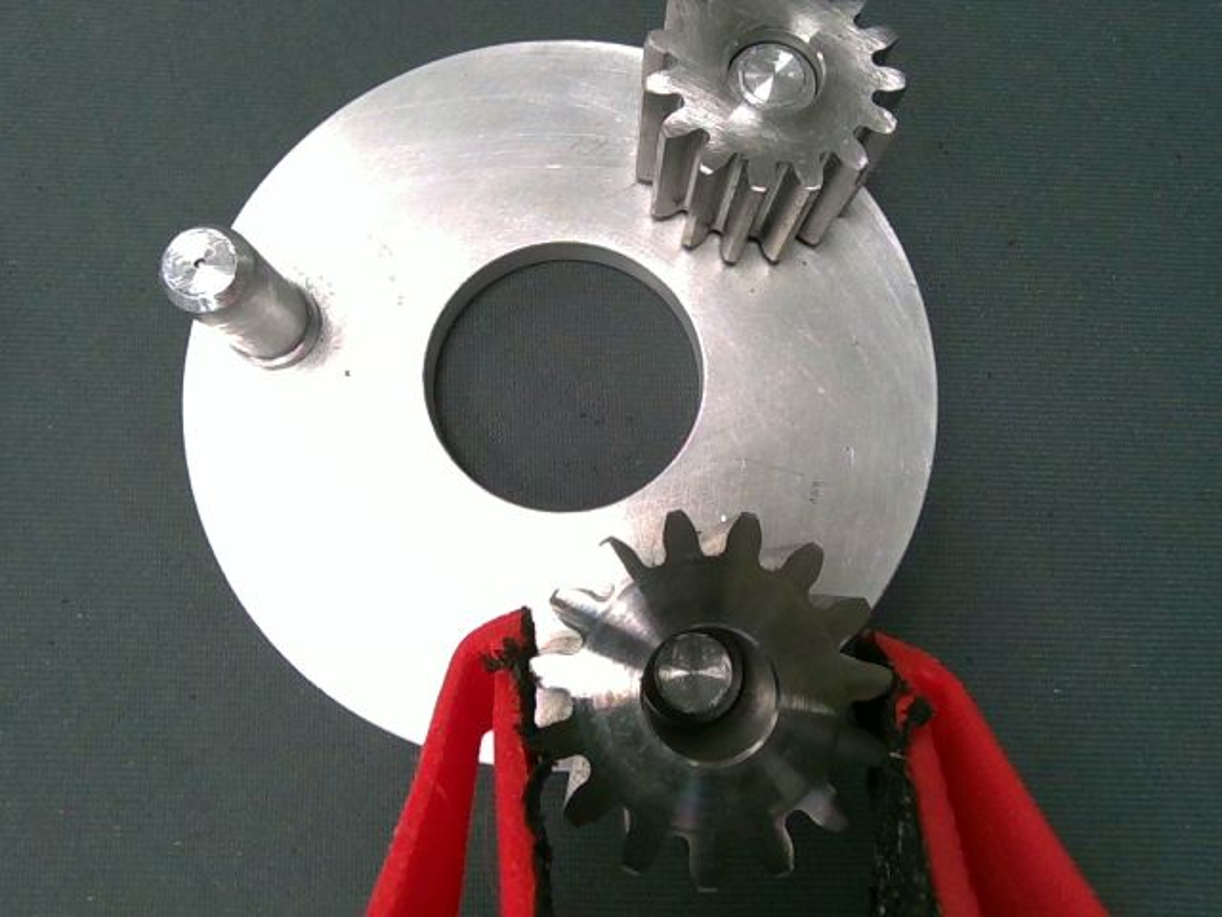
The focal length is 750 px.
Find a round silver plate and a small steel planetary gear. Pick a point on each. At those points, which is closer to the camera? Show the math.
Round silver plate: pixel (485, 163), depth ≈ 13.3 cm
Small steel planetary gear: pixel (770, 94), depth ≈ 11.0 cm
Compare the depths: 11.0 < 13.3
Answer: small steel planetary gear
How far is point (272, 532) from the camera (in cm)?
12.3
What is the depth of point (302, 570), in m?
0.123
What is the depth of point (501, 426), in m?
0.134
